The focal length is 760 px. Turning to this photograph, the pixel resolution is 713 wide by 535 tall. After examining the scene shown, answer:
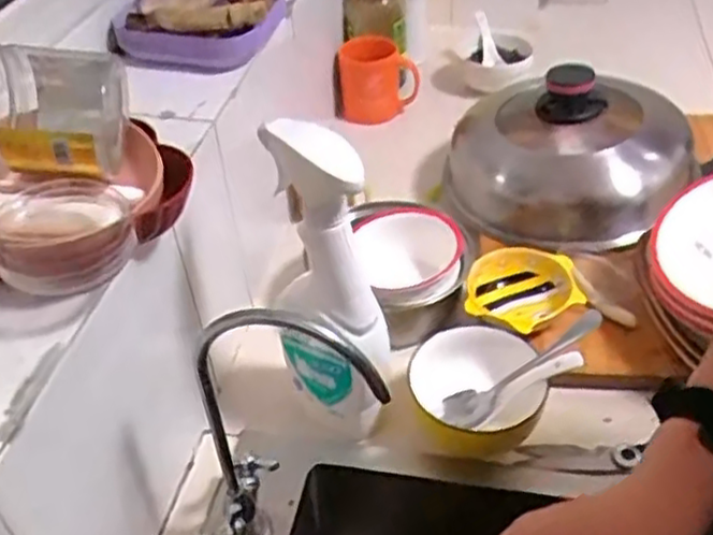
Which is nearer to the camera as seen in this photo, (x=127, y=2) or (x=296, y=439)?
(x=296, y=439)

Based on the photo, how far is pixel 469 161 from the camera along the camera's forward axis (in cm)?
93.7

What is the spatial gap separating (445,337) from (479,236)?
0.689 ft

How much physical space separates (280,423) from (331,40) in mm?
596

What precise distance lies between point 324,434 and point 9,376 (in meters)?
0.323

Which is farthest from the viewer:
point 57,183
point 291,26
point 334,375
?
point 291,26

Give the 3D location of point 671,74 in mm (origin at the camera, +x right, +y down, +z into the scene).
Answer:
(586, -359, 1413)

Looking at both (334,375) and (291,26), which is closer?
(334,375)

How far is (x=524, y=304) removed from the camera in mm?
755

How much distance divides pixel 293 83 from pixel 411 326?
0.372 metres

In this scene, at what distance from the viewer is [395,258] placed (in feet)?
2.690

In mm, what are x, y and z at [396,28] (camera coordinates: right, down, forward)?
(61, -364, 1159)

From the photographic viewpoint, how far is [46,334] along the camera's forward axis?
0.473 m

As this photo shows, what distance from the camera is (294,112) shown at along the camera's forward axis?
38.89 inches

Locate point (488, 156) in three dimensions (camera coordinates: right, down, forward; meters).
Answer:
(0.161, -0.136, 0.931)

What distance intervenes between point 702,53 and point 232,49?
1.031 meters

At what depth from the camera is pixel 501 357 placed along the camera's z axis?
0.713m

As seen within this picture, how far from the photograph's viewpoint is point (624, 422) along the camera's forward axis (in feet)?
2.229

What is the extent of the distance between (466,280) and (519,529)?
38.0 cm

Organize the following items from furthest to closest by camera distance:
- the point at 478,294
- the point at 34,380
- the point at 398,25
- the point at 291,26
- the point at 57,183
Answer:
the point at 398,25 > the point at 291,26 > the point at 478,294 > the point at 57,183 > the point at 34,380

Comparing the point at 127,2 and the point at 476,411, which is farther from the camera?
the point at 127,2

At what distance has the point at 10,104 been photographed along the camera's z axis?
0.567m

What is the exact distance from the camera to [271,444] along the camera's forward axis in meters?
0.685
